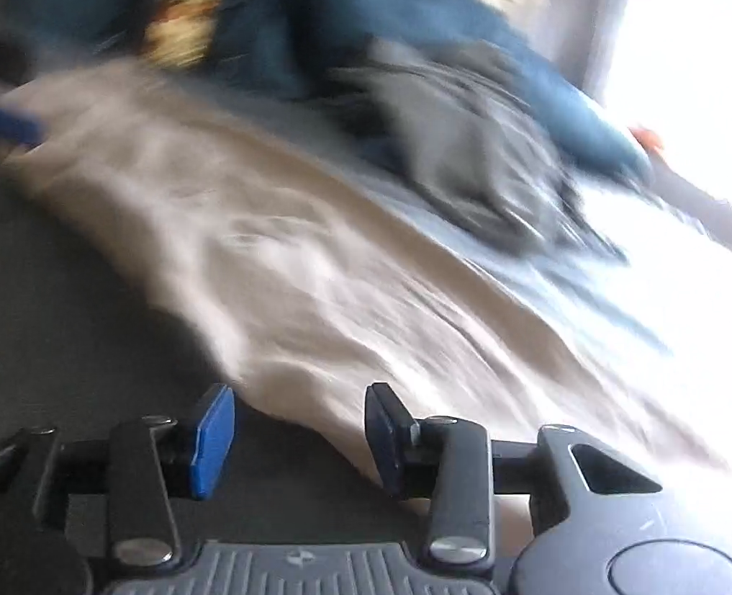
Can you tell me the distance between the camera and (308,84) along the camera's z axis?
2.576ft

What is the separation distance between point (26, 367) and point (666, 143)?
2.436m

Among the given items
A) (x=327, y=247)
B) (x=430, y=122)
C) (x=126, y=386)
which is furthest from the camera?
(x=430, y=122)

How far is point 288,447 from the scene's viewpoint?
0.203 metres

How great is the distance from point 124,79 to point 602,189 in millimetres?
990

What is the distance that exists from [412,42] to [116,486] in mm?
860

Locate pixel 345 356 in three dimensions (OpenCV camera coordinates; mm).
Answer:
(-9, 26, 232)

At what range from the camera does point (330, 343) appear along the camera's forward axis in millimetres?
235

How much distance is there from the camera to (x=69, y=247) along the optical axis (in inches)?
10.09

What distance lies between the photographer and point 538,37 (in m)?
1.879

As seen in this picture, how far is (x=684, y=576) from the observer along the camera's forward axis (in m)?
0.049

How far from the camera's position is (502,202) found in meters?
0.572

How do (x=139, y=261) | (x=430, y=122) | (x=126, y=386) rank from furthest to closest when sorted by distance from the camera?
(x=430, y=122) > (x=139, y=261) > (x=126, y=386)

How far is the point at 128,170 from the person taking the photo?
32.1 cm

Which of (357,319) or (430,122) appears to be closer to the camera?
(357,319)

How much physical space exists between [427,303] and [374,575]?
26.4cm

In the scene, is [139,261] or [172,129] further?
[172,129]

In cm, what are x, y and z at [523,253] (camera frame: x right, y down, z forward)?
(15.9, -4.3, 52.4)

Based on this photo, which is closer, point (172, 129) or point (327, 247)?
point (327, 247)

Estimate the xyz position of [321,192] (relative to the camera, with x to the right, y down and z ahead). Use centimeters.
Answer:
(-3.2, -7.7, 39.1)

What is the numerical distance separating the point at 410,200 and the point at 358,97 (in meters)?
0.234

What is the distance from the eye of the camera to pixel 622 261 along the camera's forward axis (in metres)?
0.642

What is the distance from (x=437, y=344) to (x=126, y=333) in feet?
0.509
